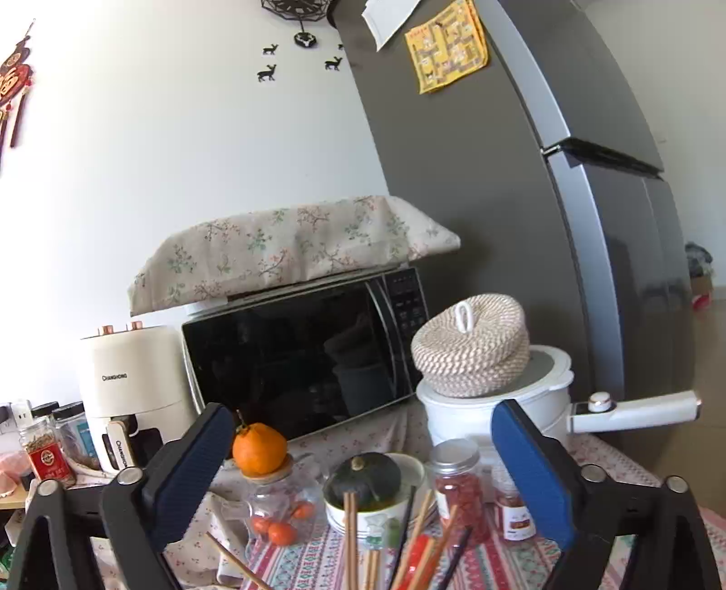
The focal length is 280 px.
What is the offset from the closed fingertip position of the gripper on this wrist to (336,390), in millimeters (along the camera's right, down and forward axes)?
(-52, 120, 467)

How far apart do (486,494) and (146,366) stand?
59.1cm

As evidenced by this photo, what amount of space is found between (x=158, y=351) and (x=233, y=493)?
0.300 meters

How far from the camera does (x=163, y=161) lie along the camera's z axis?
0.788 meters

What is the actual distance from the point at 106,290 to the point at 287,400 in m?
0.626

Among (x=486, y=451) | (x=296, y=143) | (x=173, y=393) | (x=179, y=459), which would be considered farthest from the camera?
(x=296, y=143)

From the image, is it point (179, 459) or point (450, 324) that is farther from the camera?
point (450, 324)

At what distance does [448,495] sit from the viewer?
33.2 centimetres

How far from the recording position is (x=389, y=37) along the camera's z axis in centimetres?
74.2

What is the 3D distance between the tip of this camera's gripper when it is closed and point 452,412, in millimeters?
321

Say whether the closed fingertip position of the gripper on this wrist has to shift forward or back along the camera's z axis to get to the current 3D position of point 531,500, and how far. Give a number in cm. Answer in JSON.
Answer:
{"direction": "back", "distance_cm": 5.7}

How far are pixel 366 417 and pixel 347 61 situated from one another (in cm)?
120.7

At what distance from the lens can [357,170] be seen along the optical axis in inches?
39.43

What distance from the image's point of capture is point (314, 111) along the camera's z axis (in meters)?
0.963

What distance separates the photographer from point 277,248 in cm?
53.9

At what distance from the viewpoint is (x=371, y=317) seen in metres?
0.627

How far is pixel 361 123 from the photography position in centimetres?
101.5

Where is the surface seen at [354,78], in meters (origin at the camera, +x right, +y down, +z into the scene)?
(-0.038, -0.825, 1.017)

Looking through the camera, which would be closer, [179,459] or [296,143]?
[179,459]

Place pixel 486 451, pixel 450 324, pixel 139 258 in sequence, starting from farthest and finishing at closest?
1. pixel 139 258
2. pixel 450 324
3. pixel 486 451

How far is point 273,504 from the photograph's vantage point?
1.395ft

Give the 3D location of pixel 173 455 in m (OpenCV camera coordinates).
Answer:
(-0.054, 0.043, 0.076)

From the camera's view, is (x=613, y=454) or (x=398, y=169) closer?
(x=613, y=454)

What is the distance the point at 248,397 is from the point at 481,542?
0.426 meters

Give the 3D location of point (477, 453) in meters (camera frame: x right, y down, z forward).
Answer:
(0.128, 0.169, 0.335)

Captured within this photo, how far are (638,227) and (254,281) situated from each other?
81.4 centimetres

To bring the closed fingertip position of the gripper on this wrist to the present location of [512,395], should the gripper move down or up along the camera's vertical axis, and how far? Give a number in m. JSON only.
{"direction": "down", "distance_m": 0.076}
